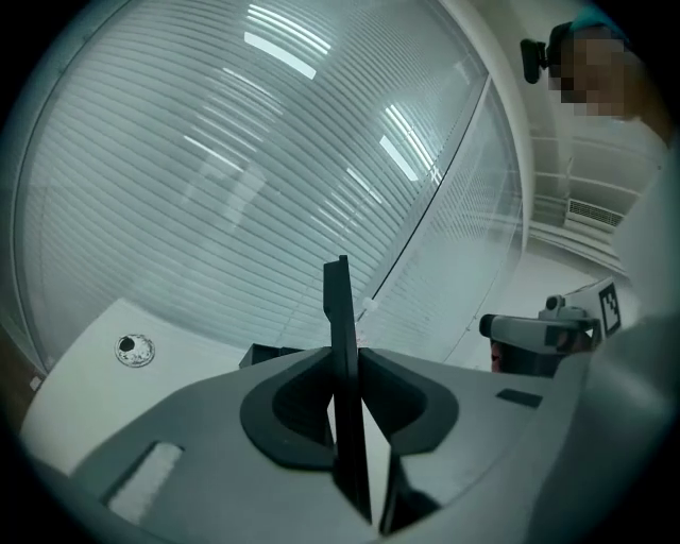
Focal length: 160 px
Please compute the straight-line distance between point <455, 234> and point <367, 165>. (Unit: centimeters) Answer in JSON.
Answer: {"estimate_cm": 44.6}
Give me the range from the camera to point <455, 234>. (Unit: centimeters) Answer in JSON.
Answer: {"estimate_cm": 52.8}
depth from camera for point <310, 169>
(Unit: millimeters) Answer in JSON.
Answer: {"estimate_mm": 269}
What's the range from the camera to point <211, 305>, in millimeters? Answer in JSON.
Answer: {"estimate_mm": 274}
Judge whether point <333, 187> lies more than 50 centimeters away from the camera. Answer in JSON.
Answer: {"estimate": false}
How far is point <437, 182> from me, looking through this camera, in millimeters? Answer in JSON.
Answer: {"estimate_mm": 411}
